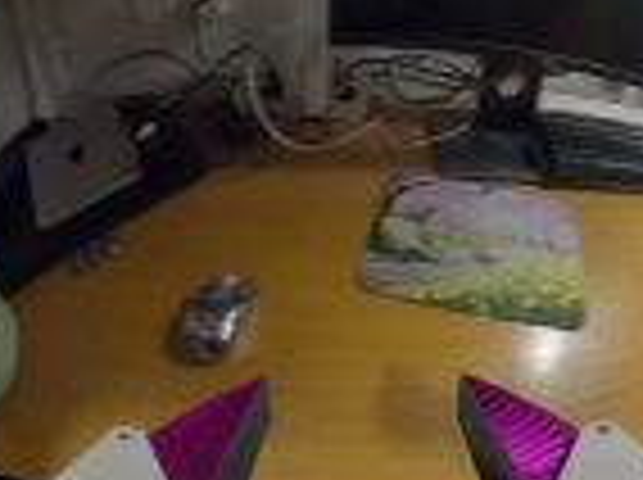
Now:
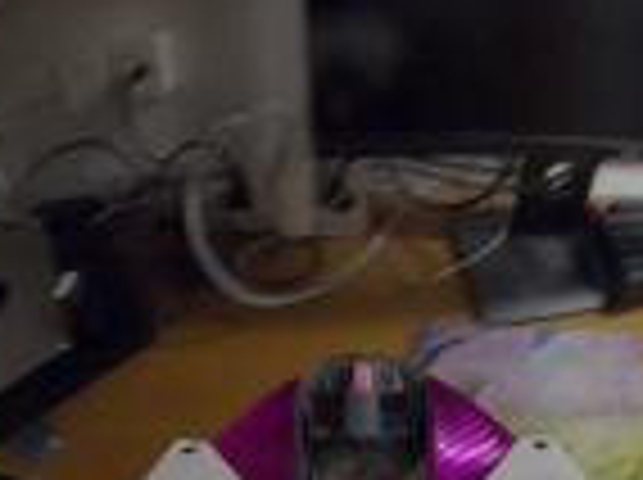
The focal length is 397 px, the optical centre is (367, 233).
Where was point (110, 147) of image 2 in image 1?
[171, 54]
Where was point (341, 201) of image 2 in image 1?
[348, 88]
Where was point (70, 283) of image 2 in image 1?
[149, 130]
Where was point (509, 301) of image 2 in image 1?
[464, 164]
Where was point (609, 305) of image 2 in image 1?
[545, 181]
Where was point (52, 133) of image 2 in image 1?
[119, 44]
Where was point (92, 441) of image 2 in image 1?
[149, 242]
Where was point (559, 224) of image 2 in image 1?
[511, 124]
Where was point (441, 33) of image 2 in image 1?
out of view
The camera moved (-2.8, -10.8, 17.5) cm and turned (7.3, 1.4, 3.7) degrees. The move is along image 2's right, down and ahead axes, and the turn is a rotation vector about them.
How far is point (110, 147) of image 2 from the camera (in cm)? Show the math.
Match in image 1: (171, 54)
Lens distortion: too large to triangulate
Estimated depth ≈ 50.5 cm
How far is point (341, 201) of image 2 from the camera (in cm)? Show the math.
Match in image 1: (348, 88)
Lens distortion: small
With the camera's turn undone = (348, 88) rotated by (-7.3, -1.4, -3.7) degrees = (332, 145)
Disparity in y = 145 - 201 = -56 px
Pixels from centre = 145 - 233 = -88 px
Depth = (focal length · move down - pixels from centre · move ahead) / disparity = (397 · (-10.8) - (-88) · 17.5) / (-56) = (-4287.6 - (-1540)) / (-56) = -2747.6 / (-56) = 49.1 cm
